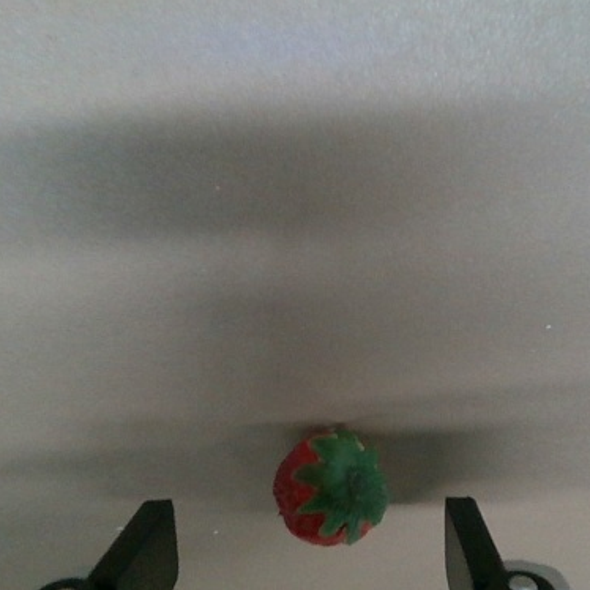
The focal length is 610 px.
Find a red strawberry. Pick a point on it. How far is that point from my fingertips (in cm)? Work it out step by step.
Where the fingertips would meet: at (312, 537), depth: about 16.4 cm
Red strawberry: at (328, 489), depth: about 15.6 cm
Forward = object depth - fingertip depth = 15.6 - 16.4 = -0.8 cm
Right of the fingertips: about 0.5 cm
Down from the fingertips: about -1.5 cm
Straight-line distance = sqrt(forward^2 + right^2 + down^2) = sqrt((-0.8)^2 + 0.5^2 + (-1.5)^2) = 1.8 cm
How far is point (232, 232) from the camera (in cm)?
15.4
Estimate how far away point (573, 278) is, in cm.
15.4
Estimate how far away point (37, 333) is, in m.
0.167
